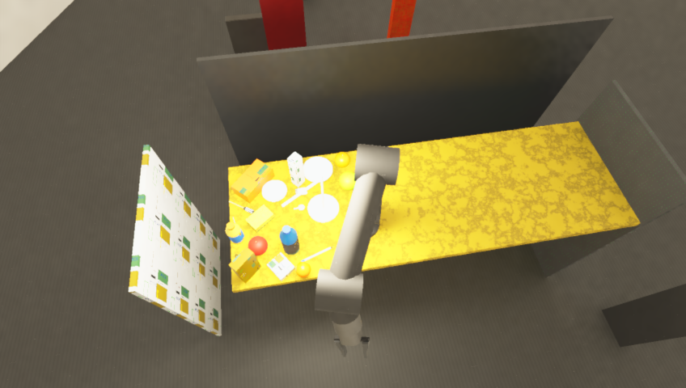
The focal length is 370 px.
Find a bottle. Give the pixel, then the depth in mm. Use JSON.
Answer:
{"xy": [235, 233], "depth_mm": 1437}

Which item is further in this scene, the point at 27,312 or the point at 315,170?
the point at 27,312

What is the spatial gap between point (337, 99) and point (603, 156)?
1.300 meters

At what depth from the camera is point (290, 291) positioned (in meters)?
2.254

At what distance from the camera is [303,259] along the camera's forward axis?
1.486m

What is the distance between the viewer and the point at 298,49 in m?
1.477

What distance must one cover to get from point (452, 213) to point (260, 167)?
2.865 ft

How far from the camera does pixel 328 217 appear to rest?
1.571m

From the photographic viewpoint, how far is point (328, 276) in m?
0.901

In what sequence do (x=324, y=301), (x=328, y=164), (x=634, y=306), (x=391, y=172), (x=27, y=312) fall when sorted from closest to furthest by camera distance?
(x=324, y=301) < (x=391, y=172) < (x=328, y=164) < (x=634, y=306) < (x=27, y=312)

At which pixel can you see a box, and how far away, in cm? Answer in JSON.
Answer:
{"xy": [252, 181], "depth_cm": 159.0}

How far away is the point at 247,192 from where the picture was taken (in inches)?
61.53

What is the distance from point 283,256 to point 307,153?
0.794m

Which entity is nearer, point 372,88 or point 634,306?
point 372,88

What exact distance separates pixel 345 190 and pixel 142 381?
1.558 metres

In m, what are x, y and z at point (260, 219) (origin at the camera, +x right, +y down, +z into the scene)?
(-0.348, 0.107, 1.539)

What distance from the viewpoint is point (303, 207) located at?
63.18 inches

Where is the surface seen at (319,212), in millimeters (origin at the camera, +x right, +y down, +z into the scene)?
(-100, 79, 1583)

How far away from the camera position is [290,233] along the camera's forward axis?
4.479 ft

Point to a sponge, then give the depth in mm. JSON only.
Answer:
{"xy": [260, 218], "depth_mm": 1541}
